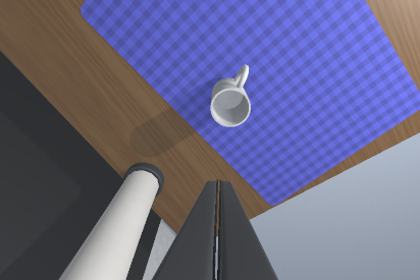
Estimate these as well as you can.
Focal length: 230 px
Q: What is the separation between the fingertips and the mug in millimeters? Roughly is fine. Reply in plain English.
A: The distance separating the mug from the fingertips is 374 millimeters.
